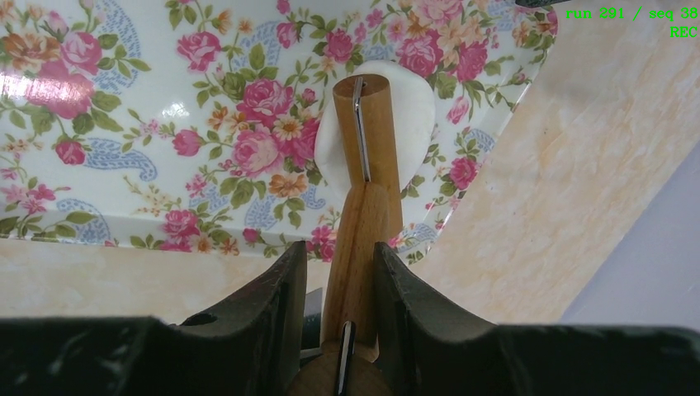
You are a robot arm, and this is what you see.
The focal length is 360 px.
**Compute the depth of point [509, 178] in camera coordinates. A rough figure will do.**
Its depth is about 323mm.

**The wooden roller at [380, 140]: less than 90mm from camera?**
no

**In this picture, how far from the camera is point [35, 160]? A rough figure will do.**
It's 174mm away.

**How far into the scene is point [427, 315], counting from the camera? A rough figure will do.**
That's 75mm.

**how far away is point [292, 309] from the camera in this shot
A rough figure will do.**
Somewhere near 87mm.

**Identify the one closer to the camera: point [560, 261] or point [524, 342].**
Looks like point [524, 342].

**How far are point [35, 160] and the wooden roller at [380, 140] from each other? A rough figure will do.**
About 170mm apart.

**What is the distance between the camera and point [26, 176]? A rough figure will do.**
176mm.

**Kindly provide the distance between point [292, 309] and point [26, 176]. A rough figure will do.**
About 177mm apart.

